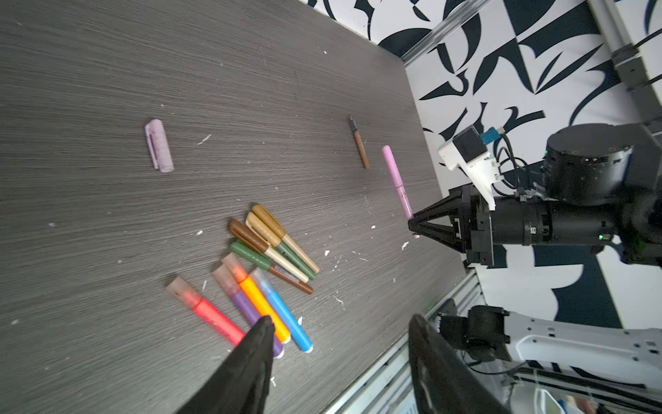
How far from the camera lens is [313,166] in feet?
1.396

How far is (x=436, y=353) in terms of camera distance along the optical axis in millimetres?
71

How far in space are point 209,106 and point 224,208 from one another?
14.0cm

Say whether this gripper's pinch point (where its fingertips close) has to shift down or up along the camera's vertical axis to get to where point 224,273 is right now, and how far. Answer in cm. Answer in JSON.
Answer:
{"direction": "down", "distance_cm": 3.4}

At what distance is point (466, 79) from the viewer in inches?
29.04

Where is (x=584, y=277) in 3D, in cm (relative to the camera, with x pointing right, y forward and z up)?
(61.9, 58.4, -19.1)

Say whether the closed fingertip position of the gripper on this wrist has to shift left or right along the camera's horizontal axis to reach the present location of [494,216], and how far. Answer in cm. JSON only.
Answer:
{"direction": "right", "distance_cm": 18.6}

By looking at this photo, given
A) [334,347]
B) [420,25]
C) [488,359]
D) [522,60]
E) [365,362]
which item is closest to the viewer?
[334,347]

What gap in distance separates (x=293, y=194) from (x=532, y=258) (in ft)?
2.299

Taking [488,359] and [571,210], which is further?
[488,359]

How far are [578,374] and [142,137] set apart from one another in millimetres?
1048

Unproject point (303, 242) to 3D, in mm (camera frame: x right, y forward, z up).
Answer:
(-58, 372, -67)

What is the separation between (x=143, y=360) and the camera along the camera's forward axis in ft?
0.734

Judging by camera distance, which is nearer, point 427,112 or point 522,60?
point 522,60

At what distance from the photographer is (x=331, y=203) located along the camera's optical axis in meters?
0.433

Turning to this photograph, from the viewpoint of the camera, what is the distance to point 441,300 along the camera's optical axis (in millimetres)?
593

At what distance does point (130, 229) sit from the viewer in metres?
0.241

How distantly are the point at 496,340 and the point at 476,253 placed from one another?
0.888 ft

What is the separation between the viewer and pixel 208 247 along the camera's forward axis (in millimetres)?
282

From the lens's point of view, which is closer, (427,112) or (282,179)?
(282,179)

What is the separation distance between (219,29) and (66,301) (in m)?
0.377

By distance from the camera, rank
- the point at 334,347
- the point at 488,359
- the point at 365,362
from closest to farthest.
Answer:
the point at 334,347 → the point at 365,362 → the point at 488,359

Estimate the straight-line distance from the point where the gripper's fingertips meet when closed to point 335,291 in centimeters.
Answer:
31.1

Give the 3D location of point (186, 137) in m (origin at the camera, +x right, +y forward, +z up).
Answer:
(-0.197, 0.297, 0.073)

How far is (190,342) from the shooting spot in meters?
0.249

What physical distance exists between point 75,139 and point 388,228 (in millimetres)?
491

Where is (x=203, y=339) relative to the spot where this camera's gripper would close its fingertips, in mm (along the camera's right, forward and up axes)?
(-150, 163, -97)
